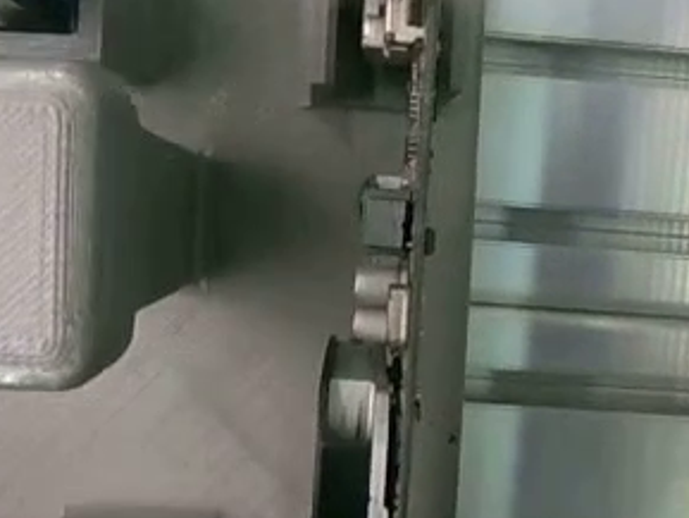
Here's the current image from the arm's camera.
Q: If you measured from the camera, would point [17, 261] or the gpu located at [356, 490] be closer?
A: point [17, 261]
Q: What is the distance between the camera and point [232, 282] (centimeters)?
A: 22.0 centimeters
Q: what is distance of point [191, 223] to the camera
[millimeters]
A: 208 millimeters
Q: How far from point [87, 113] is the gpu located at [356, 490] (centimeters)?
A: 8.6 centimeters
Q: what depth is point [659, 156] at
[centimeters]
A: 22.8 centimeters
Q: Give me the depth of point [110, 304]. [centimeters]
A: 8.5 centimeters
